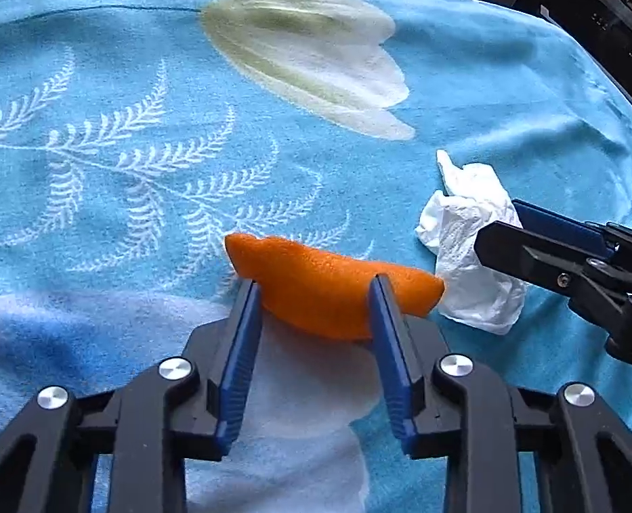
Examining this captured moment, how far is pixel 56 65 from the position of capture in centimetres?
15.1

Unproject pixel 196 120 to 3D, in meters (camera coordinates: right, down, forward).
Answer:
(-0.052, -0.058, 0.169)

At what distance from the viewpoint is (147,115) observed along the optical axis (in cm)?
16.0

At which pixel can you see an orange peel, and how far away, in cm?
(329, 288), 13.2 cm

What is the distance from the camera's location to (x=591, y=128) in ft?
1.02

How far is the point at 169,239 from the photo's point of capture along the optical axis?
0.463ft

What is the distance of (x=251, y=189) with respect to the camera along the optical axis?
0.536ft

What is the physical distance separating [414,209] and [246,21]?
0.14m

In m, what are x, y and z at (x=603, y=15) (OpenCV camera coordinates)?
(0.963, -0.738, 0.955)

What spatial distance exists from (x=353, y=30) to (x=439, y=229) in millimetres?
147

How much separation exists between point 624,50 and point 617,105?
1.00m

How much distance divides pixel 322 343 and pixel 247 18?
176 millimetres

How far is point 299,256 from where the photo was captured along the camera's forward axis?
0.13 m

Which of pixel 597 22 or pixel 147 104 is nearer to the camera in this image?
pixel 147 104

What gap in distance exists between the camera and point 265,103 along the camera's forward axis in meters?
0.19

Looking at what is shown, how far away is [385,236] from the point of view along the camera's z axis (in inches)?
6.94

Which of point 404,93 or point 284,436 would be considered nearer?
point 284,436
